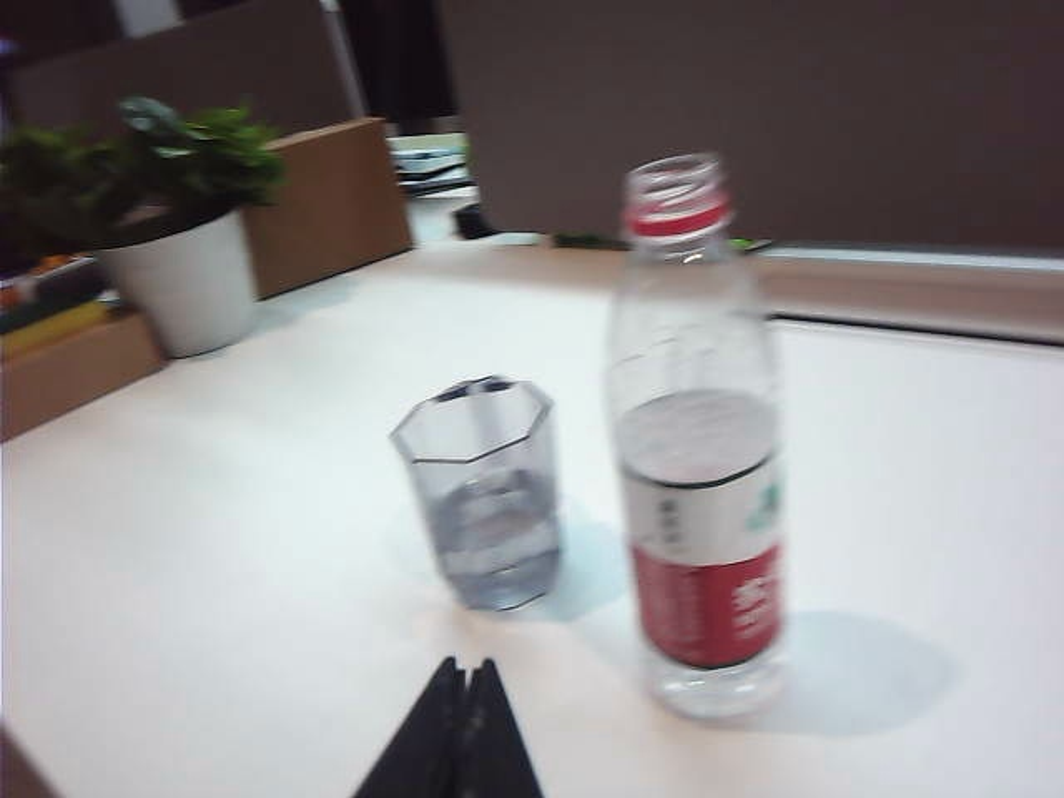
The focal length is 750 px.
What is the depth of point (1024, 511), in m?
0.404
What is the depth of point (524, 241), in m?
1.007
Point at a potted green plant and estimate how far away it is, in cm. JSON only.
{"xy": [180, 218], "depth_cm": 84.9}
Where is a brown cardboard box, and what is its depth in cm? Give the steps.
Location: (334, 198)
Opposite edges: (298, 133), (340, 273)
Apparent span = √((340 - 298)² + (273 - 133)²) = 146 px
Actual span ≈ 18.5 cm
Depth = focal length × actual span / apparent span = 750 × 18.5 / 146 = 95.0 cm
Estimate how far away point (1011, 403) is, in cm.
49.0
